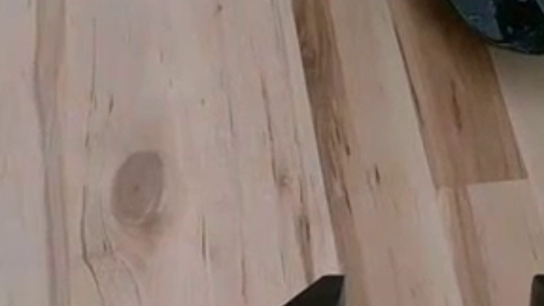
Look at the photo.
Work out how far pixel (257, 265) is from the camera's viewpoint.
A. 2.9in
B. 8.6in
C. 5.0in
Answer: B
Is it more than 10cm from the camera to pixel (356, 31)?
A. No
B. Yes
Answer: B
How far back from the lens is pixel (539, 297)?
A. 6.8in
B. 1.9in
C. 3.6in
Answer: C
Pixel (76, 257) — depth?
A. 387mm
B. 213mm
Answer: B
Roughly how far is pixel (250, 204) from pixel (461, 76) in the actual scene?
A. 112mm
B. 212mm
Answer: A
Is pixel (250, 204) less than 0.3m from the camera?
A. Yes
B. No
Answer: A
